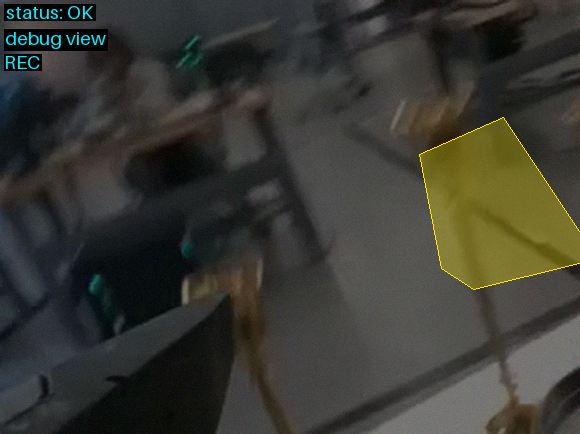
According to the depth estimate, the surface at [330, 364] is 2.44 m from the camera.
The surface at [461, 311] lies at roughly 2.42 m from the camera.
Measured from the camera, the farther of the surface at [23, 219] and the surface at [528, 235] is the surface at [23, 219].
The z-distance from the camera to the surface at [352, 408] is 2.13 m.
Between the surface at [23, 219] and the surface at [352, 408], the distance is 1.91 m.
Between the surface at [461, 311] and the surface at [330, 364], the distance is 0.53 m.
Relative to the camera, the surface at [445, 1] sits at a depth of 3.49 m.
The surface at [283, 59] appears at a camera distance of 4.35 m.
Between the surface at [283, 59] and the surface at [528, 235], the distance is 2.21 m.
